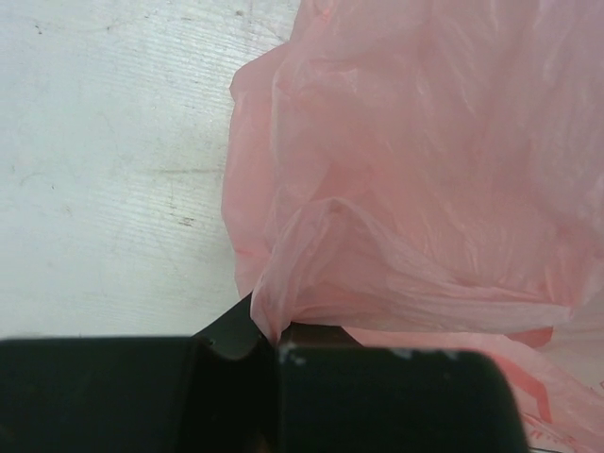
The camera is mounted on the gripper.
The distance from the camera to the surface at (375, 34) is 21.8 cm.
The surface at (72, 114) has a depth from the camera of 22.2 cm.
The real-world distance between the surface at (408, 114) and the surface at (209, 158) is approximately 12.7 cm.
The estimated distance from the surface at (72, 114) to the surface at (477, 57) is 24.8 cm.
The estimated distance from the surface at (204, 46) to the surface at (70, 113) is 9.1 cm.
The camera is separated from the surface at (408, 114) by 22.7 cm.
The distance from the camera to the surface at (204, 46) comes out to 21.9 cm.
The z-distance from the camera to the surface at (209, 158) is 23.6 cm.
